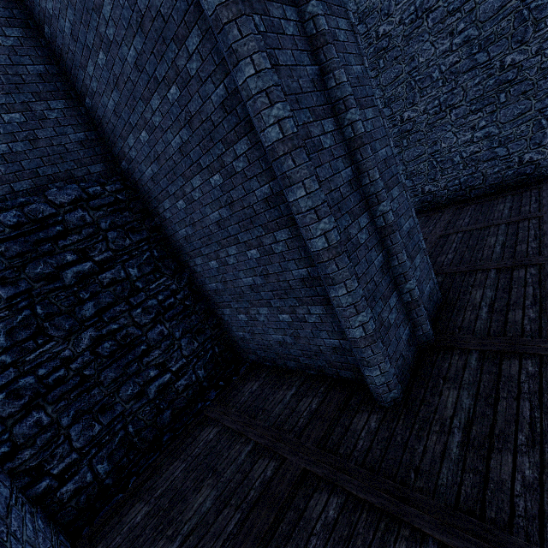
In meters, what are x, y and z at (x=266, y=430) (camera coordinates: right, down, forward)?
(-0.14, 2.93, 5.14)

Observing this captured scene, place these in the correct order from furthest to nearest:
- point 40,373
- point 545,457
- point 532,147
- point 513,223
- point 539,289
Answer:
point 532,147
point 513,223
point 539,289
point 40,373
point 545,457

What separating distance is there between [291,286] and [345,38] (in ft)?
14.2

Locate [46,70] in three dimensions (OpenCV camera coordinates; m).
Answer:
(-5.11, -4.57, 6.16)

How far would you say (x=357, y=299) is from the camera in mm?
3984

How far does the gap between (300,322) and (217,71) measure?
171 inches

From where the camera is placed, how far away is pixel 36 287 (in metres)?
5.32

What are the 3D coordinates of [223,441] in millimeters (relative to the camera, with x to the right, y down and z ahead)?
(-1004, 3298, 5398)

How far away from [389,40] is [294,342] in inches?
512

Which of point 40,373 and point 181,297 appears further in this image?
point 181,297

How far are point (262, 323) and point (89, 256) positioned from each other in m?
4.09

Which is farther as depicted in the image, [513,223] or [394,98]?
[394,98]

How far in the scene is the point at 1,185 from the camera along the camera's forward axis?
17.9 ft

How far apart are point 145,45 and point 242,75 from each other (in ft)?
8.12

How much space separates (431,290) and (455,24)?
10618 mm

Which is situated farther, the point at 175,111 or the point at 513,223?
the point at 513,223

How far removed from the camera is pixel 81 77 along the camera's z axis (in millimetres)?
6016

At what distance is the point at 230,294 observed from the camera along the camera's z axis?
6.60 m

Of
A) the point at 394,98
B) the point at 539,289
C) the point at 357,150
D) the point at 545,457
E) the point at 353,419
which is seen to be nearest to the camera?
the point at 545,457

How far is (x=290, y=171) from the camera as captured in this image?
11.4ft

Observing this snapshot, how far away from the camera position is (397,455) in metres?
3.75

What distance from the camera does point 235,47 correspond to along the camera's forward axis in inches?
123

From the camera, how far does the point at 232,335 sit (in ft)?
25.1
